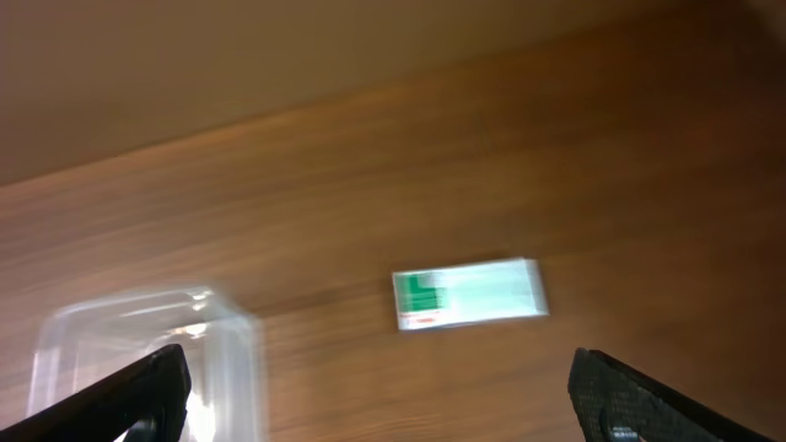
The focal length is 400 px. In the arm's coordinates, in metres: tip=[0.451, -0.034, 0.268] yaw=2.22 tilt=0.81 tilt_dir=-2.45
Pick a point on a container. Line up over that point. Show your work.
Container: at (105, 332)
Spot straight below the gripper: (403, 375)
Error right in the picture ≈ -0.288 m
Error up in the picture ≈ 0.035 m
Picture right, in the arm's axes = (cos(yaw), sin(yaw)) = (cos(2.22), sin(2.22)) = (-0.605, 0.797)
Picture up, in the arm's axes = (-sin(yaw), cos(yaw)) = (-0.797, -0.605)
Move = error right × picture right + error up × picture up = -0.288 × (-0.605, 0.797) + 0.035 × (-0.797, -0.605) = (0.146, -0.251) m
Goal = tip + move = (0.451, -0.034) + (0.146, -0.251) = (0.597, -0.285) m
Distance to move = √(0.146² + (-0.251)²) = 0.290 m
Already lined up (within 0.02 m)? 0.290 ≥ 0.02, so no
